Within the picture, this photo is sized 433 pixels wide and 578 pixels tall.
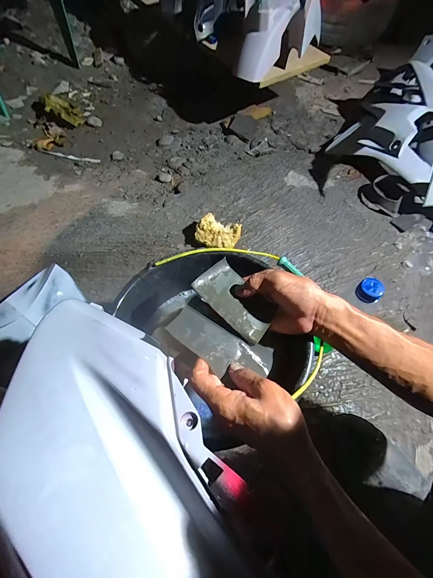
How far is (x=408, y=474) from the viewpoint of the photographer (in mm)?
423

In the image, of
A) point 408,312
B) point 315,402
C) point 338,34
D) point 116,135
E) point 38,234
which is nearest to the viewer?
point 315,402

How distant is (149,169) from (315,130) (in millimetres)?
653

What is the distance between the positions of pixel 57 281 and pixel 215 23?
3.304 feet

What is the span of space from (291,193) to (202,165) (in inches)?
12.92

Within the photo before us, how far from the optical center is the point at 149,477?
253 millimetres

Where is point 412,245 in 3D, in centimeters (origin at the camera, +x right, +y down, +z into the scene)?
(50.8, -11.3, 70.7)

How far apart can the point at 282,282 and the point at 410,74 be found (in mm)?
1044

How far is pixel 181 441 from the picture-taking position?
0.828 feet

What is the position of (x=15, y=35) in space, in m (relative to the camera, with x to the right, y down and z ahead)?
(-1.044, -1.312, 1.416)

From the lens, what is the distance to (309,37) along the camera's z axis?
0.91 metres

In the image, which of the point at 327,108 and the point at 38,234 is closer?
the point at 38,234

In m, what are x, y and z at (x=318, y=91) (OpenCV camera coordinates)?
(0.448, -0.870, 1.202)

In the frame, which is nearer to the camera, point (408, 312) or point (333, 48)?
point (408, 312)

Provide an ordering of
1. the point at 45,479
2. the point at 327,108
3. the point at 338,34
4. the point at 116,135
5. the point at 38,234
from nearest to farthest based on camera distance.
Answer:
the point at 45,479 → the point at 38,234 → the point at 116,135 → the point at 327,108 → the point at 338,34

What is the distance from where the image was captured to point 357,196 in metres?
0.80

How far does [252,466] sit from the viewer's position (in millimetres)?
258

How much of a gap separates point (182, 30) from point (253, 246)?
92.7cm

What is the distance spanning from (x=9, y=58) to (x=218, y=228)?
1.43 metres

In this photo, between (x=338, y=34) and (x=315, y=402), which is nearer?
(x=315, y=402)

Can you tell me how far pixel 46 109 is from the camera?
40.37 inches

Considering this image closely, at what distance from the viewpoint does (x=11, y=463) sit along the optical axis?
0.25m

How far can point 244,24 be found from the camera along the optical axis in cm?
83.2
